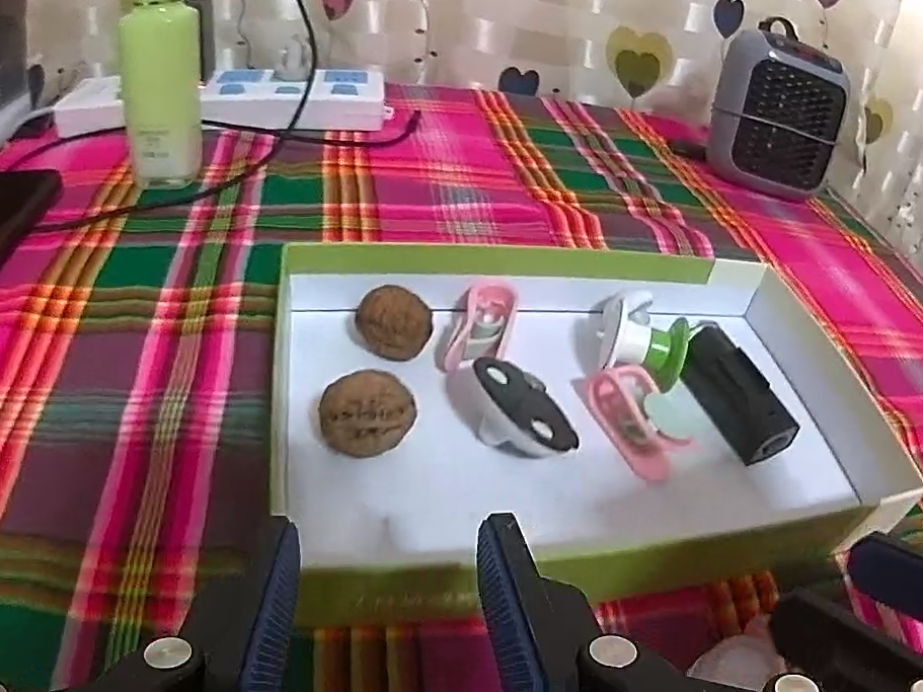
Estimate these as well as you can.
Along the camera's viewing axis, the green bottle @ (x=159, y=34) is 28 cm out.
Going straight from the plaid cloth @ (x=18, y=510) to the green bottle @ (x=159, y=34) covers 25 cm.
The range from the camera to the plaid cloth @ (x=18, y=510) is 18 cm.
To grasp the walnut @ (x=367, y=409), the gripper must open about 3 cm.
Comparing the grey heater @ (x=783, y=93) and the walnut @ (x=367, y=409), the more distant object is the grey heater.
